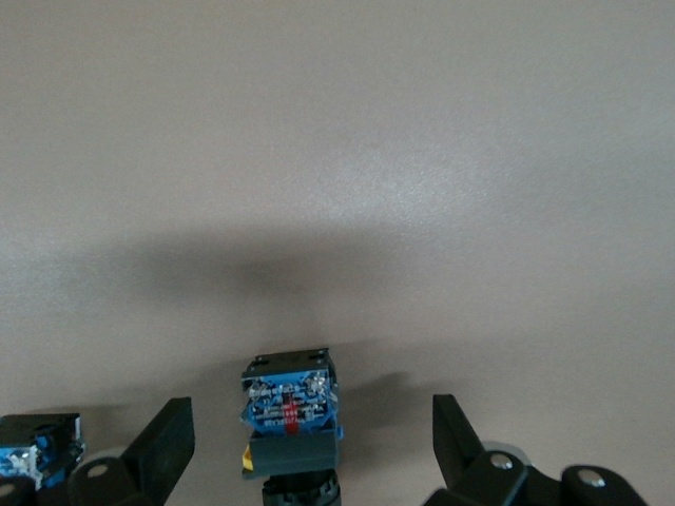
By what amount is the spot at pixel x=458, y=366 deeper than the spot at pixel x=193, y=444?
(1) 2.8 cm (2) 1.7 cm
1
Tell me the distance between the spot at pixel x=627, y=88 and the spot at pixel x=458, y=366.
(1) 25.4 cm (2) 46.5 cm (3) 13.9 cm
3
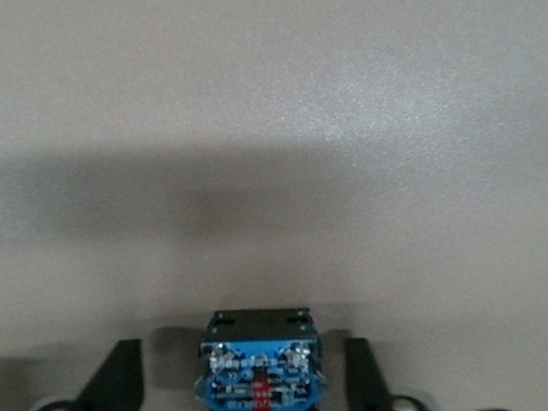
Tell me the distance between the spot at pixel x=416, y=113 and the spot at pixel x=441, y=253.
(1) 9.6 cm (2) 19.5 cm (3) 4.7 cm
3
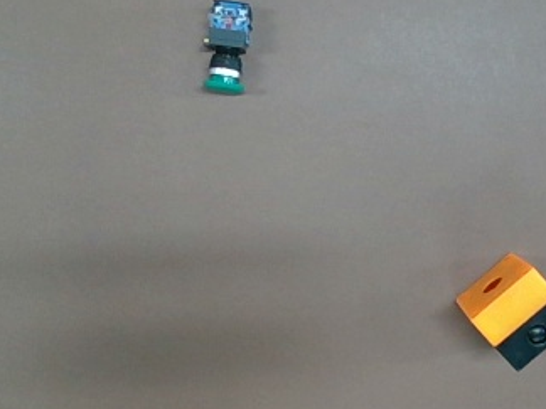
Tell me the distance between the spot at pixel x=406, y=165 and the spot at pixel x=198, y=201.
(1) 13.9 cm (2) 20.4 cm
2
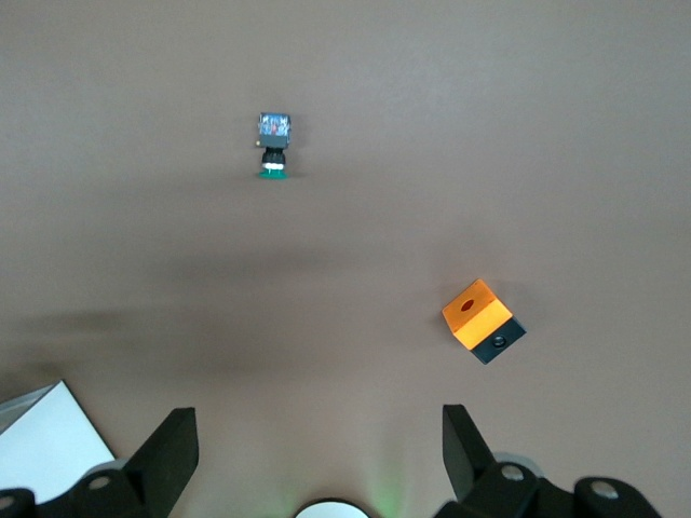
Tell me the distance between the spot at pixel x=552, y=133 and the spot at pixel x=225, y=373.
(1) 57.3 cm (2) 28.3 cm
1
